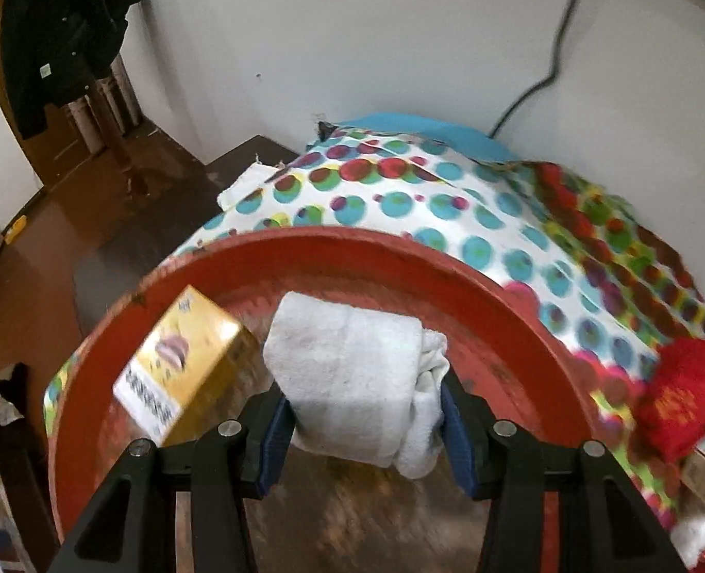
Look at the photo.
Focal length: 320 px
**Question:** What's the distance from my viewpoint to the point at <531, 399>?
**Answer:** It's about 15.6 centimetres away.

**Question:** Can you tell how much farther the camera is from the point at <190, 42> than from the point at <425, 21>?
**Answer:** 33.9 centimetres behind.

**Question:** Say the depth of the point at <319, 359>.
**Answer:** I'd say 9.2 centimetres.

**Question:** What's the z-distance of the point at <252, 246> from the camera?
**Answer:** About 18.9 centimetres from the camera.

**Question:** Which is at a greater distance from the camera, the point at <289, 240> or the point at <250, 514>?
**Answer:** The point at <289, 240> is more distant.

